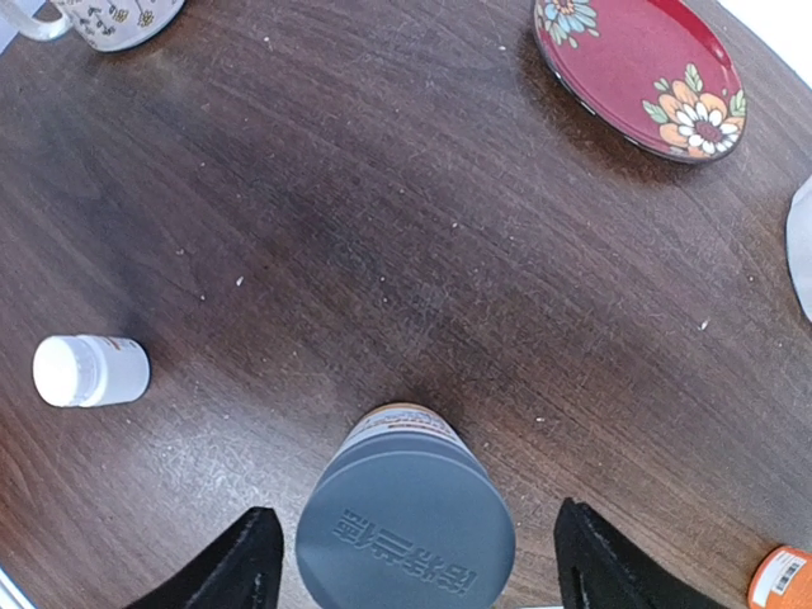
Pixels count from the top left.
In the unaltered camera image, is the mug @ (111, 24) to the left or right of the gripper?
1) right
2) left
Answer: 2
Would rotating the camera to the left push the mug further from the centre of view?
1) no
2) yes
Answer: 1
Measuring sideways from the red flowered plate @ (641, 62), which edge of the frame, left or right, could a ruler reach only in the longest distance?
1) right
2) left
Answer: 2
